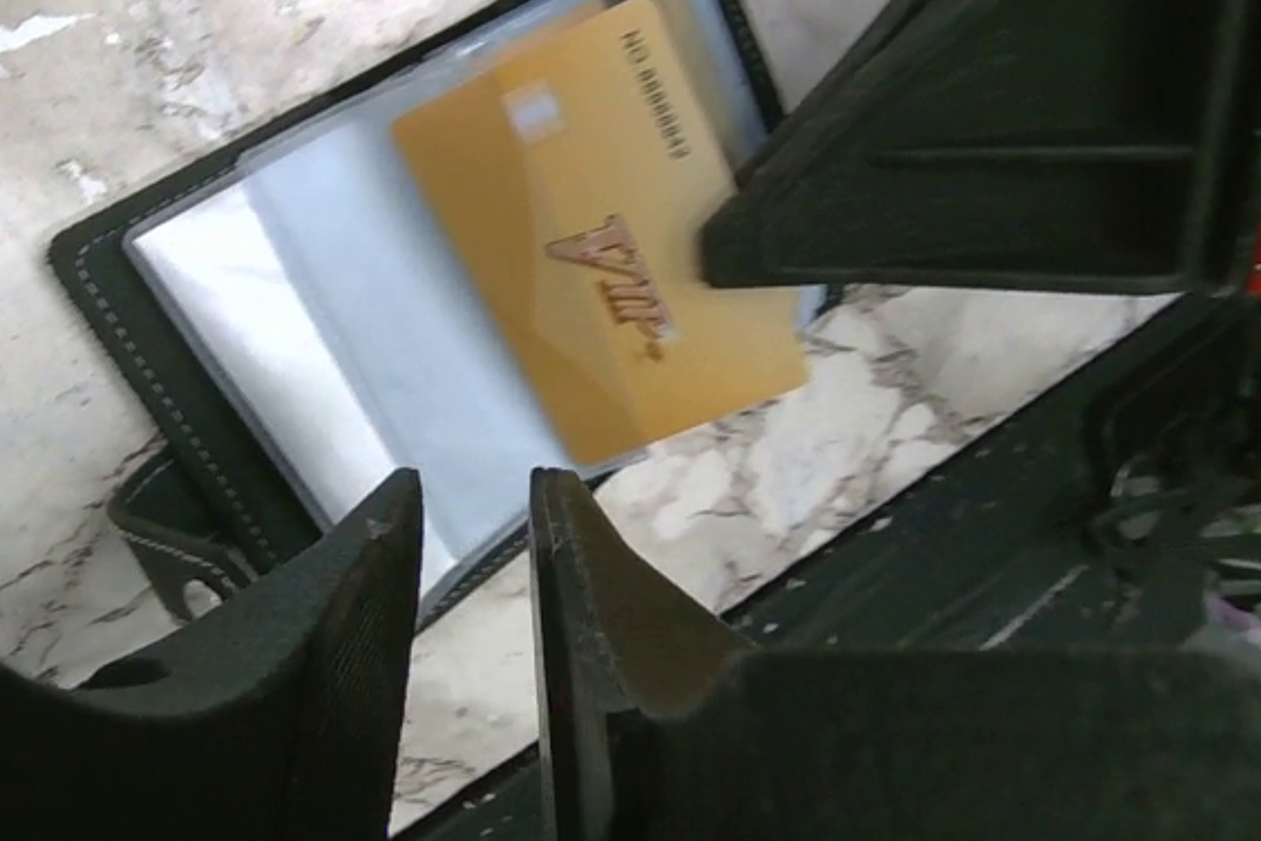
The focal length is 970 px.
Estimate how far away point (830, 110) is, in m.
0.17
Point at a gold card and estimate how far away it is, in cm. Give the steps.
Position in the image: (564, 155)
Edge pixels: (518, 53), (693, 423)
Size in pixels = sqrt((693 - 518)**2 + (423 - 53)**2) = 409 px
True size ~ 8.1 cm
Depth = focal length * true size / size in pixels = 970 * 8.1 / 409 = 19.2 cm
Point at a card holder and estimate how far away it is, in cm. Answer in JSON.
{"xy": [209, 506], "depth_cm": 17.9}
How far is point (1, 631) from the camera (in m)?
0.17
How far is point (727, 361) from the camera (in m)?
0.20
